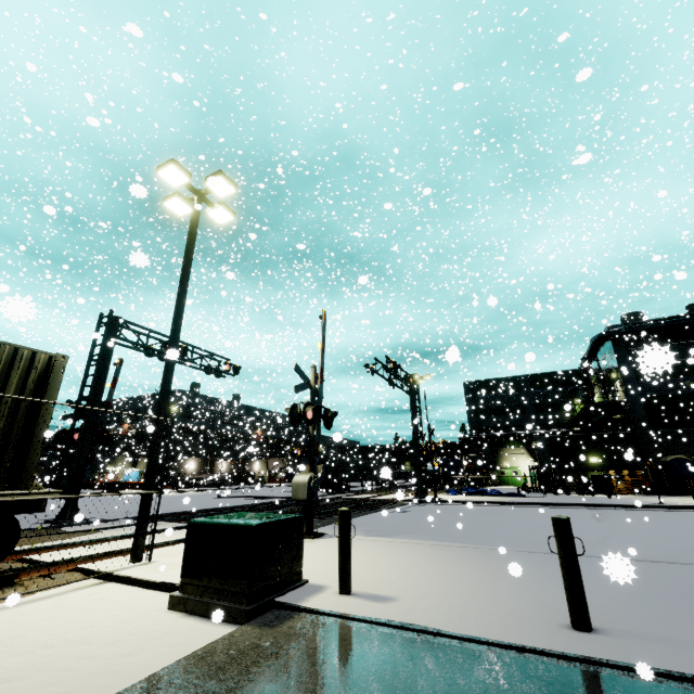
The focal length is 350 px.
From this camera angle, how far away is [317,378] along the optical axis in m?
12.1

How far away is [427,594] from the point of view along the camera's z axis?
16.9ft

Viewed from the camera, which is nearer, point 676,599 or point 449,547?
point 676,599

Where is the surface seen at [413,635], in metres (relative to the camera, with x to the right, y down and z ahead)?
(0.77, 3.34, 4.01)

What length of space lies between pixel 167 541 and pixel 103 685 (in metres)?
6.38

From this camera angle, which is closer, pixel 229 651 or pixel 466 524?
pixel 229 651

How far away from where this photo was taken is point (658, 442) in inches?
1163

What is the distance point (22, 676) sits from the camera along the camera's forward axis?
343cm

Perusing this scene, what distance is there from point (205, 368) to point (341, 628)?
20225mm

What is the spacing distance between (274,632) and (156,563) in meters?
4.43

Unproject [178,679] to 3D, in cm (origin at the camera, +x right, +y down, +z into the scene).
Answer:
(-157, 309, 323)

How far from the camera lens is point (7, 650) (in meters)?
3.95

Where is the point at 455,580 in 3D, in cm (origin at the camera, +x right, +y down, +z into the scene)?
(182, 391, 581)

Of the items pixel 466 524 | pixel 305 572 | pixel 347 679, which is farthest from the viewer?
pixel 466 524

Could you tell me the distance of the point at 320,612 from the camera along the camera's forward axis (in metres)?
4.64

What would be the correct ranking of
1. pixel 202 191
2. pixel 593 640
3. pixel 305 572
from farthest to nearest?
1. pixel 202 191
2. pixel 305 572
3. pixel 593 640

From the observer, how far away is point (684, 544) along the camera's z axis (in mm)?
9820

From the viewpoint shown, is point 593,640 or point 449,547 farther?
point 449,547

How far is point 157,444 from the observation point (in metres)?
8.05

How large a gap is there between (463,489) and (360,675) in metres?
29.4

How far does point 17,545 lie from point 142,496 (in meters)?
4.74

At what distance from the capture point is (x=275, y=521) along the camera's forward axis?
5406mm

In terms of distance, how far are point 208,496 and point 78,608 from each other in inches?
1298
